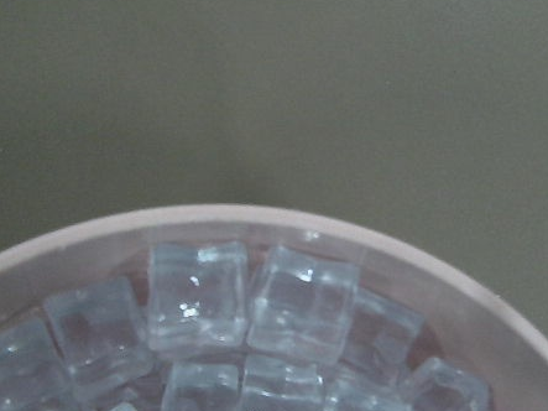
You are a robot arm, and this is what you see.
The spot at pixel <269, 347> further away than the spot at pixel <29, 120>? Yes or no? Answer: no
In this picture, how far from the camera is the spot at pixel <374, 5>, in millimeters? Answer: 220 millimetres from the camera.
Which is at a greater distance from the camera, the spot at pixel <43, 129> or the spot at pixel <158, 399>? Answer: The more distant is the spot at pixel <43, 129>.
Estimate depth: the spot at pixel <464, 370>. (Unit: millimeters) Answer: The depth is 191 millimetres.
how far away is the spot at pixel <434, 240> from the camera in this shot
(Unit: millimeters) Answer: About 216 millimetres.
how far apart the spot at pixel <464, 370> and the spot at pixel <269, 347>
(Unit: millimeters) Answer: Straight line: 72 millimetres.
Checking: how far is the spot at pixel <374, 5> from the spot at pixel <158, 399>, in millimeters? Answer: About 159 millimetres.
